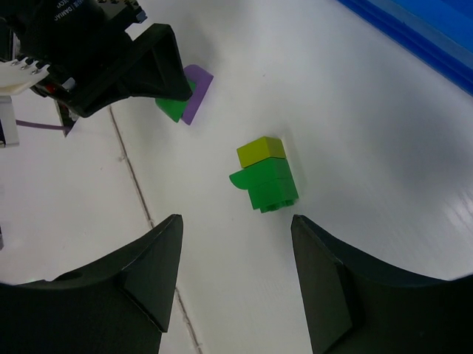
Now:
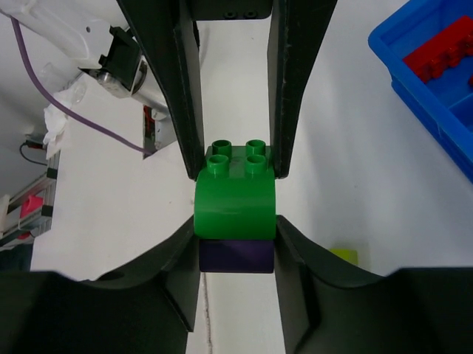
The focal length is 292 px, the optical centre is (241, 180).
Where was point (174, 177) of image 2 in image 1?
[98, 141]
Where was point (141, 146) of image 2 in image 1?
[60, 124]
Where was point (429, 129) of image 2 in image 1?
out of view
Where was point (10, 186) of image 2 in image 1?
out of view
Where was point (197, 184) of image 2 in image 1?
moved
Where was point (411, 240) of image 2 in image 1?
[326, 105]
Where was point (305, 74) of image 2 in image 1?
moved
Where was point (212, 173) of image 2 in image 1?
moved
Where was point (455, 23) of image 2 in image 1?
out of view
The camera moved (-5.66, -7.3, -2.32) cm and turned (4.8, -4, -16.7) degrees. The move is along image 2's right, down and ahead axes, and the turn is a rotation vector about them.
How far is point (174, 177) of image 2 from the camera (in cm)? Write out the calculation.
Match in image 1: (98, 141)
Lens distortion: small
Without the rotation = (98, 141) rotated by (-4.8, 4, 16.7) degrees = (137, 131)
Shift in y = 131 - 177 = -46 px
Pixels from centre = 131 - 180 = -49 px
Depth = (focal length * move down - pixels from centre * move ahead) / shift = (292 * (-7.3) - (-49) * (-2.32)) / (-46) = (-2131.6 - 113.68) / (-46) = -2245.28 / (-46) = 48.8 cm
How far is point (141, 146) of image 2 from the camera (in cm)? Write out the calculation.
Match in image 1: (60, 124)
Lens distortion: small
Without the rotation = (60, 124) rotated by (-4.8, 4, 16.7) degrees = (109, 106)
Shift in y = 106 - 146 = -40 px
Pixels from centre = 106 - 180 = -74 px
Depth = (focal length * move down - pixels from centre * move ahead) / shift = (292 * (-7.3) - (-74) * (-2.32)) / (-40) = (-2131.6 - 171.68) / (-40) = -2303.28 / (-40) = 57.6 cm
